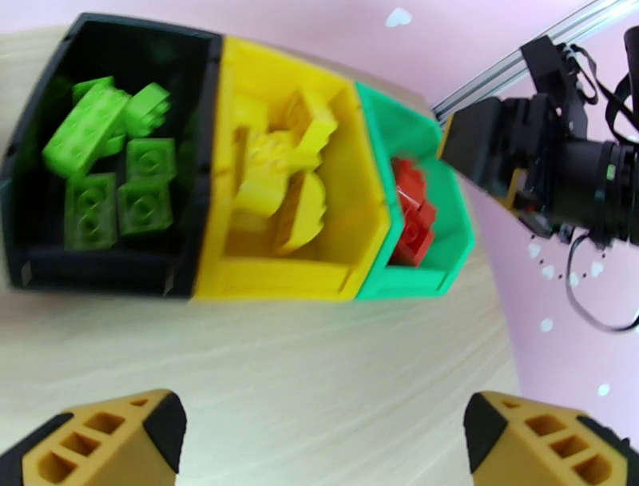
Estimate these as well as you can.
jaw alignment to the black bin located at <138, 51> = 0.135 metres to the left; 0.129 metres up
the yellow bin located at <240, 267> left/right from fingers = 0.048 metres to the left
the yellow bin located at <240, 267> forward separation from the gripper tips along the gripper's pointing direction = 0.107 metres
